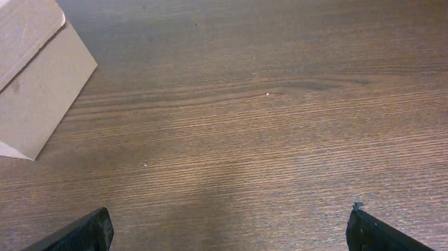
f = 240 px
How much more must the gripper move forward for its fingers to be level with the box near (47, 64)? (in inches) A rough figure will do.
It's 6 in.

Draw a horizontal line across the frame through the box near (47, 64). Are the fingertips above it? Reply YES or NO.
NO.

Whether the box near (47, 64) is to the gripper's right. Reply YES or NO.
NO

